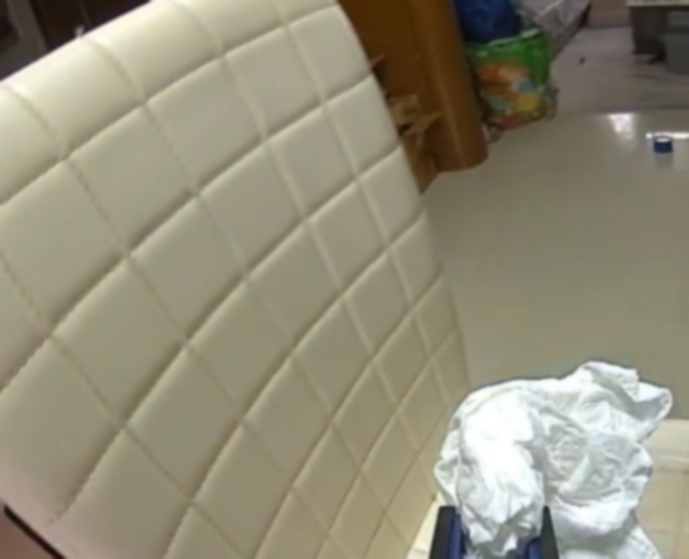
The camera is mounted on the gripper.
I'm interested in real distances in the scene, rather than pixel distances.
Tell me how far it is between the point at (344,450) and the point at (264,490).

9.0 centimeters

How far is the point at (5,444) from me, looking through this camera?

23.3 centimeters

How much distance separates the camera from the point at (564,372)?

124.2 centimeters

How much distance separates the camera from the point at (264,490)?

36.3 centimeters

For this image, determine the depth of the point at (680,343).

118.2 centimeters

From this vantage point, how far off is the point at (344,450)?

43.7 centimeters

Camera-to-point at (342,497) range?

43.0 centimeters

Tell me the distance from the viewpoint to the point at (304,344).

40.6 centimeters

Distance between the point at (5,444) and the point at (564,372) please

120.5 centimeters

